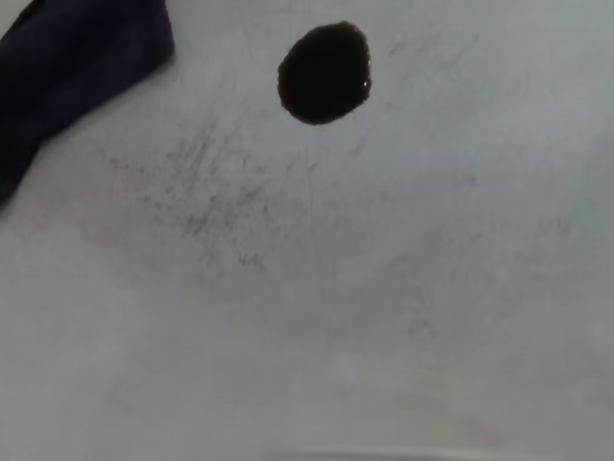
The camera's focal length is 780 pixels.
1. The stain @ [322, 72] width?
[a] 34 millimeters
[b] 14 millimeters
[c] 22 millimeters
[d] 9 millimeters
[a] 34 millimeters
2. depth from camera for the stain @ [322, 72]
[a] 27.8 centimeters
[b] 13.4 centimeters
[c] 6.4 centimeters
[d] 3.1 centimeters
[a] 27.8 centimeters
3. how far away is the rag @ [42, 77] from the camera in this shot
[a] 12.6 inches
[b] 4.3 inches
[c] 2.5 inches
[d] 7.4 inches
[a] 12.6 inches
